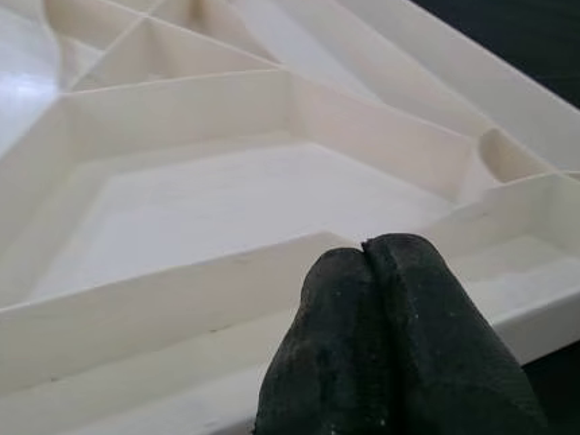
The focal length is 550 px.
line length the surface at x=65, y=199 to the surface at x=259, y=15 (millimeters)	179
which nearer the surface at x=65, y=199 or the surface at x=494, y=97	surface at x=65, y=199
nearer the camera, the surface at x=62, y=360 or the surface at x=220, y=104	surface at x=62, y=360
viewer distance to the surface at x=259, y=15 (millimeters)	321
